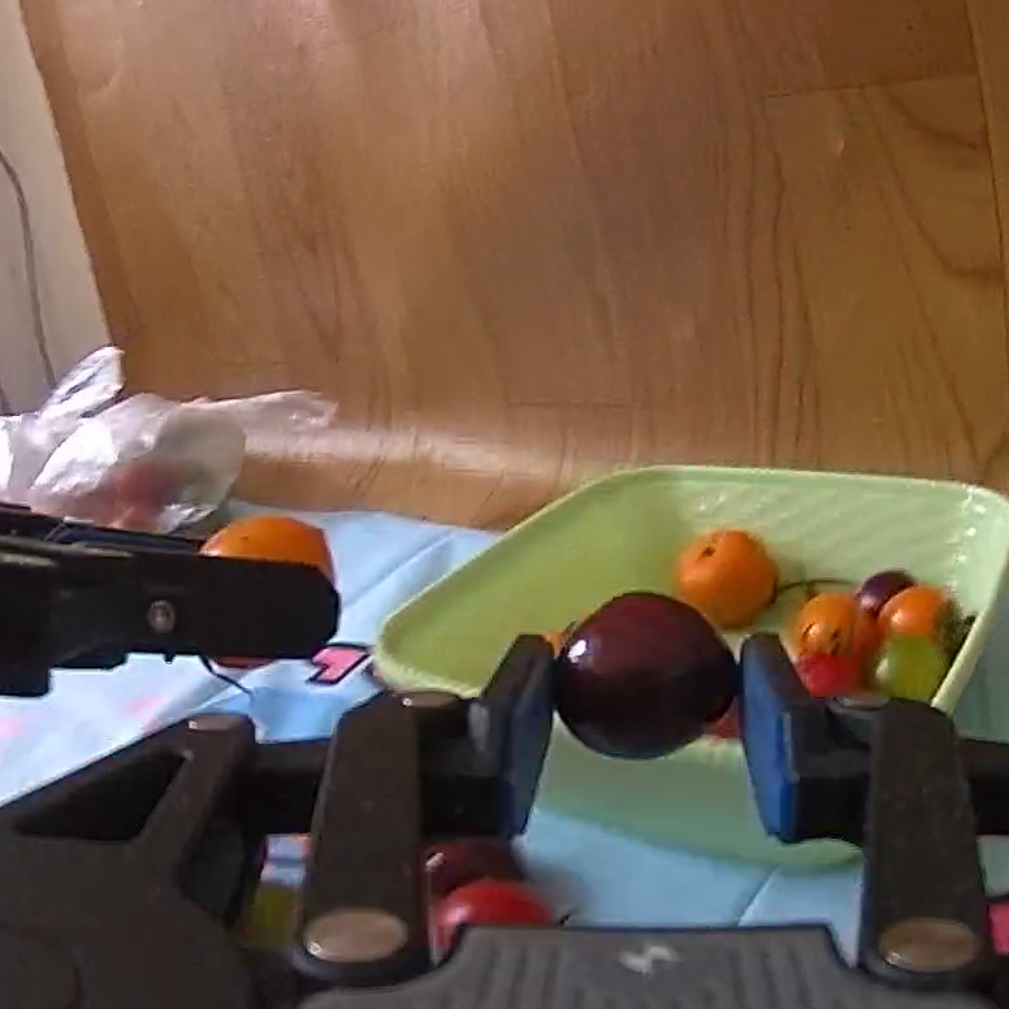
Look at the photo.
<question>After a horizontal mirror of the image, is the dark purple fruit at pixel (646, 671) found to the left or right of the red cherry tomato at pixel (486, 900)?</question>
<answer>left</answer>
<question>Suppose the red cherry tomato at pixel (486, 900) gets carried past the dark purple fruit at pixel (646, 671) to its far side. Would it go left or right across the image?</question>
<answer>right</answer>
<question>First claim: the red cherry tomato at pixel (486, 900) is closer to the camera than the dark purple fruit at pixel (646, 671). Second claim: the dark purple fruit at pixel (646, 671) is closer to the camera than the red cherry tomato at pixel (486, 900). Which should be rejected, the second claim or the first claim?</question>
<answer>the first claim</answer>
